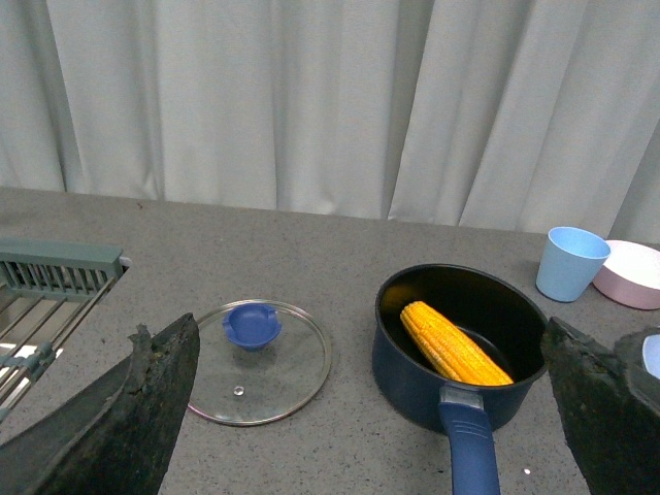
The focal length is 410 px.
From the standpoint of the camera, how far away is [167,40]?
592mm

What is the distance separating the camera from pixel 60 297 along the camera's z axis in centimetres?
61.9

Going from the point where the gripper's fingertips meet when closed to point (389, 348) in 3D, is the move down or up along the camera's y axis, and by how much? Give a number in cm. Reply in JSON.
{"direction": "down", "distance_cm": 6.6}

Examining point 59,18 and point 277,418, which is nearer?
point 277,418

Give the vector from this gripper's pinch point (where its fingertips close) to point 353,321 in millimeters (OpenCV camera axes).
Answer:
(19, 64, 406)

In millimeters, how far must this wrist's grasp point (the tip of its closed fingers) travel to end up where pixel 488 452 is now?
238

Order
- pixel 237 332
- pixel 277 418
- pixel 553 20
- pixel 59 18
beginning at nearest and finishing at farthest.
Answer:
pixel 277 418 < pixel 237 332 < pixel 553 20 < pixel 59 18

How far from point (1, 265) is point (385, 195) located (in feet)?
1.98

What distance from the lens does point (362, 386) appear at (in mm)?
425

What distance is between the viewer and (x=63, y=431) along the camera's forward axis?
2.45 inches

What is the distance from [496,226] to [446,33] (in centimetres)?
33.2

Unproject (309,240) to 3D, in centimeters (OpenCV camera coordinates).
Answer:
(-3.2, -2.1, 65.7)

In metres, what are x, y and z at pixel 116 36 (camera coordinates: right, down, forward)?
(-0.313, -0.319, 0.597)

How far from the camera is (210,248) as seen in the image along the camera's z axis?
0.62m

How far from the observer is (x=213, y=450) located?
358 mm

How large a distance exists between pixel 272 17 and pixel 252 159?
0.697ft

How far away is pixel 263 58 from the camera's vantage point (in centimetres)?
59.4

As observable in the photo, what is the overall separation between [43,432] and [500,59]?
667 millimetres

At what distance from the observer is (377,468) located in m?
0.35

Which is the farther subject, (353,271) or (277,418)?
(353,271)

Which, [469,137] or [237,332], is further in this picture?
[469,137]

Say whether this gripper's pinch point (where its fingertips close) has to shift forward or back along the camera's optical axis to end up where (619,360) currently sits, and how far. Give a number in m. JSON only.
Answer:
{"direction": "back", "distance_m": 0.022}

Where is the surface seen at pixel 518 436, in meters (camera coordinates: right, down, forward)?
(0.179, 0.173, 0.387)

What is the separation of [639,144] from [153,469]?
0.78 meters

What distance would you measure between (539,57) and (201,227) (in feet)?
1.82

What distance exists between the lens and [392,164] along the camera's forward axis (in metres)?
0.68

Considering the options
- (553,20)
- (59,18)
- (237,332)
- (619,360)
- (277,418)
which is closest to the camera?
(619,360)
